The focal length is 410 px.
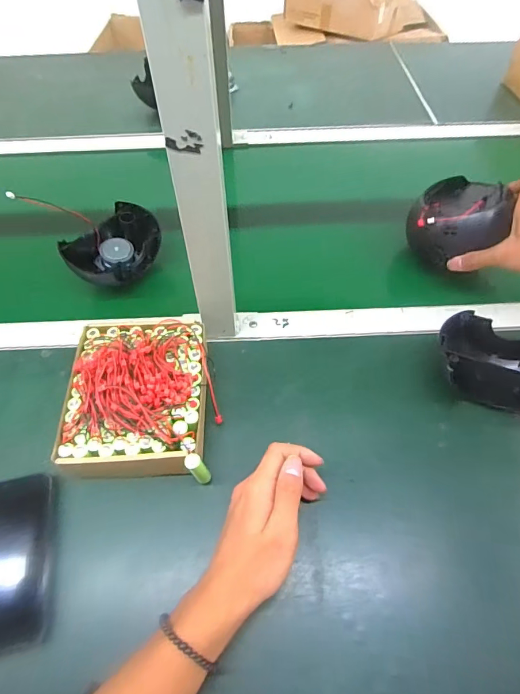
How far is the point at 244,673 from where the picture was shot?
330 mm

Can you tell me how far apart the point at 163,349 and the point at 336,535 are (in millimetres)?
255

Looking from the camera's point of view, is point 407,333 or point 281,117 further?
point 281,117

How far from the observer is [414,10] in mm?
1770

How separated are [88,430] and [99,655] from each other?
19.4 centimetres

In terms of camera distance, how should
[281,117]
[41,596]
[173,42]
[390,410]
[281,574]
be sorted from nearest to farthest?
1. [173,42]
2. [281,574]
3. [41,596]
4. [390,410]
5. [281,117]

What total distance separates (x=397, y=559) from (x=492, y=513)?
0.364ft

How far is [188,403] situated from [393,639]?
0.894 ft

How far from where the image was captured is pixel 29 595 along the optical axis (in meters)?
0.37

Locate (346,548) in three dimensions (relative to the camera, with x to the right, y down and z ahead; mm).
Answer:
(82, 191, 390)

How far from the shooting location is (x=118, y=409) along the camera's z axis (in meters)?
0.39

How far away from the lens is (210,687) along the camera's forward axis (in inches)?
12.59

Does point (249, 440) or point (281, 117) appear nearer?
point (249, 440)

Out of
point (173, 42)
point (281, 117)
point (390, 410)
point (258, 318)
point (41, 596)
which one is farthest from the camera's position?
point (281, 117)

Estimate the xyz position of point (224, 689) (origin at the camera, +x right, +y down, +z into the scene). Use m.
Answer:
(-0.028, 0.272, 0.322)

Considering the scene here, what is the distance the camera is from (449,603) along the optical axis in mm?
358

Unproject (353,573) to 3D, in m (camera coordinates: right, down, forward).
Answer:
(0.085, 0.206, 0.373)

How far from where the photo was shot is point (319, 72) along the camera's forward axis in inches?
36.39

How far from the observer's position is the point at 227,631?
30.4 centimetres

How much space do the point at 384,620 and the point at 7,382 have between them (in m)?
0.47

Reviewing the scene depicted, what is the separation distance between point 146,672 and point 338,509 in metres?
0.21

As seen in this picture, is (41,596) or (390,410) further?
(390,410)

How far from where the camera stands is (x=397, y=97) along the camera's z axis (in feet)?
2.90
